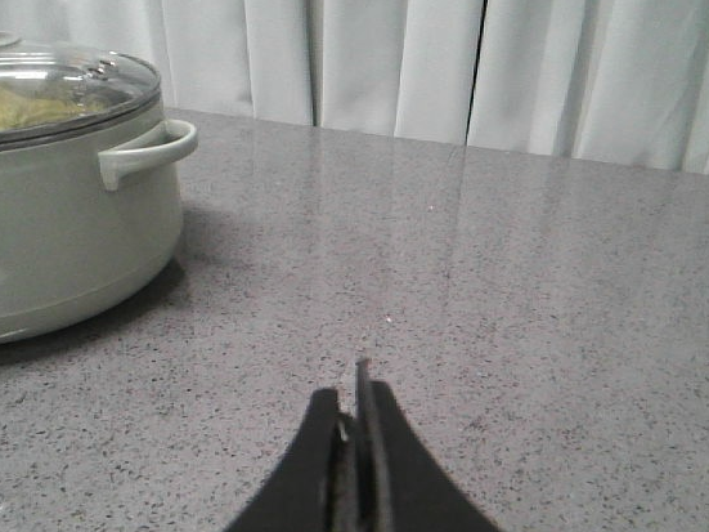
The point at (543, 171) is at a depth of 0.722 m.
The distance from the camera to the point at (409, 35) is 0.749 m.
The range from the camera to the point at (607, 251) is 0.555 m.
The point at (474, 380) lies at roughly 0.393 m from the camera.
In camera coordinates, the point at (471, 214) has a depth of 0.612 m.
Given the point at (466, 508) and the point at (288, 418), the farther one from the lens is the point at (288, 418).
